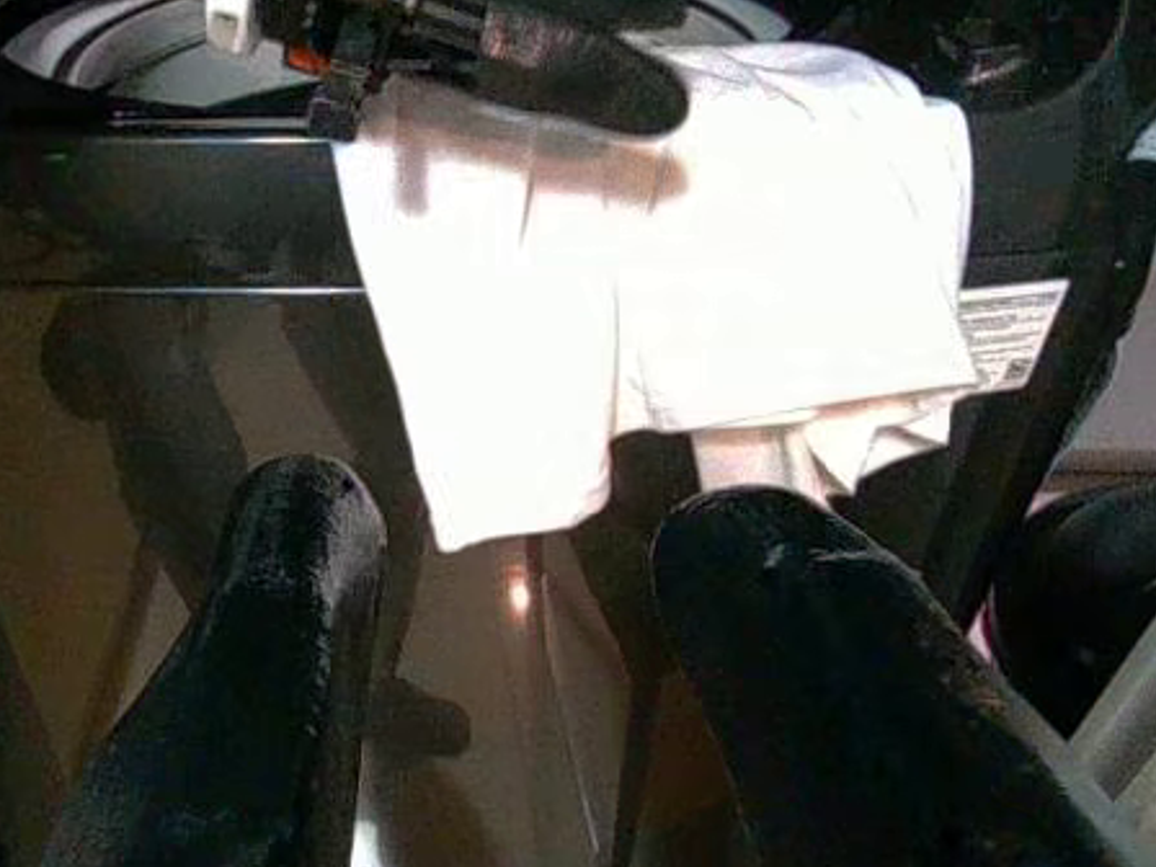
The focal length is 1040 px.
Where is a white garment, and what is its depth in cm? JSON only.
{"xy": [739, 279], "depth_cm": 30.5}
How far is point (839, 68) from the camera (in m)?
0.32
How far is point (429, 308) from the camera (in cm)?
31.5
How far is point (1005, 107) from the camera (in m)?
0.32
